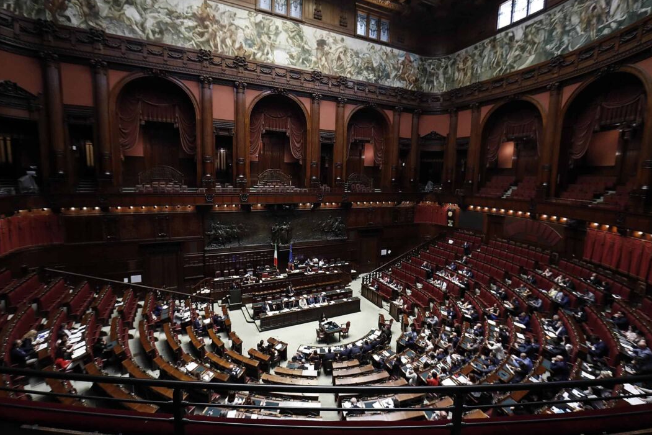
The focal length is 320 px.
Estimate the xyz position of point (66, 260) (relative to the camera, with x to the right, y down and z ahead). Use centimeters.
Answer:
(-1100, 182, 1340)

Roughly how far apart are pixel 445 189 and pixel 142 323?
59.0 feet

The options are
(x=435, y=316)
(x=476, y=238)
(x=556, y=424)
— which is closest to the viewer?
(x=556, y=424)

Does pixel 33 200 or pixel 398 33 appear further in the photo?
pixel 398 33

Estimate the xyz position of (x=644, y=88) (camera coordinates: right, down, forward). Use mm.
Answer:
(12244, -4965, 11980)

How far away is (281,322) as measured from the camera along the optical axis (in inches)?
499

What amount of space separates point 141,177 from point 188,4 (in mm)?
8699

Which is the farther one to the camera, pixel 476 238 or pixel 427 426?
pixel 476 238

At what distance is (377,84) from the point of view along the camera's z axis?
65.2 feet

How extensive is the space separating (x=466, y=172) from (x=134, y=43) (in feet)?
62.8

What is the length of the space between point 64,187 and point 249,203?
7.76 metres

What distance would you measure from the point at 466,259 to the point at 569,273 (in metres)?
4.41

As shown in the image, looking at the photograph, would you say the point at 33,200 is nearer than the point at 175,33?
Yes

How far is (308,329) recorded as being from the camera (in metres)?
12.7

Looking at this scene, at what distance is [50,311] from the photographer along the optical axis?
32.7 ft

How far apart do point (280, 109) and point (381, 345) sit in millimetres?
14151

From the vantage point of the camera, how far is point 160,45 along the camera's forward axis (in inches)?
576

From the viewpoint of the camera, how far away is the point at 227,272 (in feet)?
53.4

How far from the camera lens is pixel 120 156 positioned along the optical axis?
1485 centimetres

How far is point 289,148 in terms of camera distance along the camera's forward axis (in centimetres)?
1981

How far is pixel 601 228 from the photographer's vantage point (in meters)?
12.8

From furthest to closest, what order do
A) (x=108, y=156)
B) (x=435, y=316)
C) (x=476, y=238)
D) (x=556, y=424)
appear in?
1. (x=476, y=238)
2. (x=108, y=156)
3. (x=435, y=316)
4. (x=556, y=424)

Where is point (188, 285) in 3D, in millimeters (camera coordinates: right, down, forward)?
(-6906, 3407, 15888)
